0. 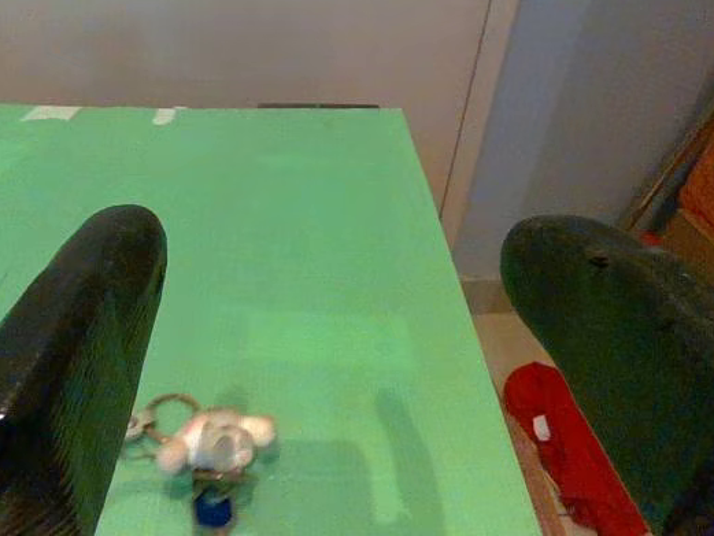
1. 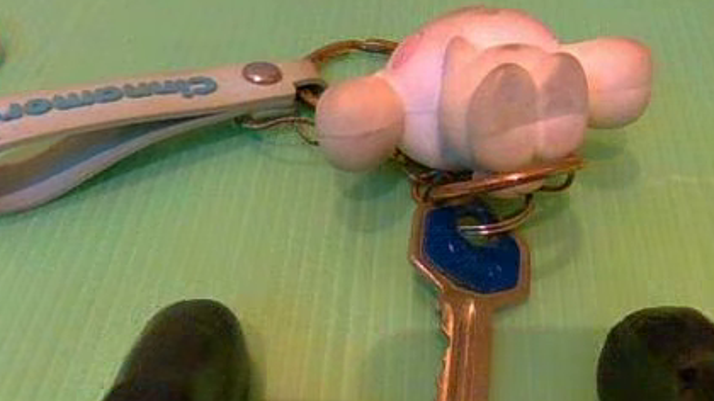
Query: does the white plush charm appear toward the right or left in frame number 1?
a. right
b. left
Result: a
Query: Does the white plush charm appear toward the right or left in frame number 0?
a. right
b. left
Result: b
